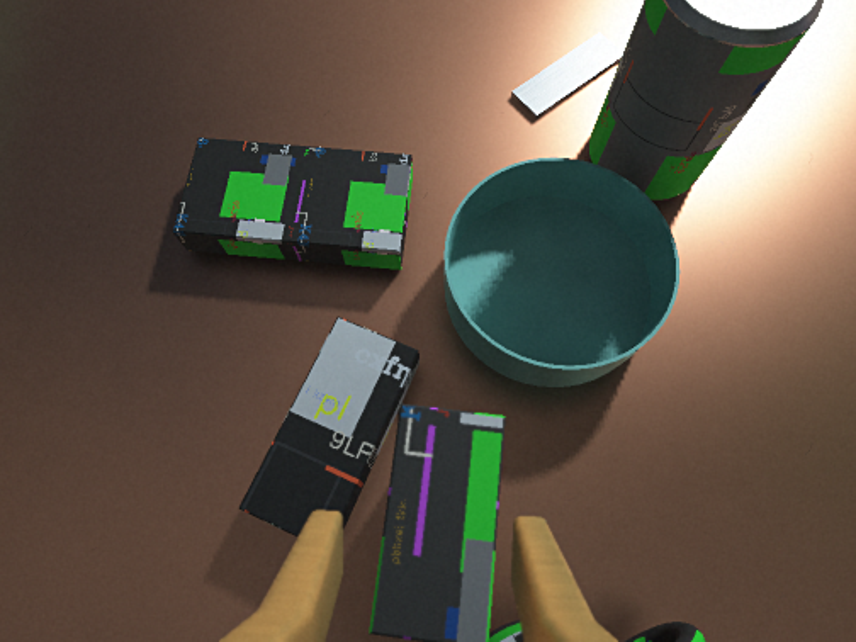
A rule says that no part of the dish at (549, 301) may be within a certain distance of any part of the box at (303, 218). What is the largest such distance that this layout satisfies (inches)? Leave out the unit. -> 1
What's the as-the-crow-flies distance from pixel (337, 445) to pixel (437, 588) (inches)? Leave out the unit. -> 4
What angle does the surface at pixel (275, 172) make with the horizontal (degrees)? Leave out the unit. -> 0
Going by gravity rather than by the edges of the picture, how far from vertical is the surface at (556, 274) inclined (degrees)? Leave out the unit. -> 90
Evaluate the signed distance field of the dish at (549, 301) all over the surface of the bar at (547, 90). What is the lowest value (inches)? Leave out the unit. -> 2
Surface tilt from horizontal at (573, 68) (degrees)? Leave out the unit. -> 0
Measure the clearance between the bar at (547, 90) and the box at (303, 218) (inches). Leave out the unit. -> 3
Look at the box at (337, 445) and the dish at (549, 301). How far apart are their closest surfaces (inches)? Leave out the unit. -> 1
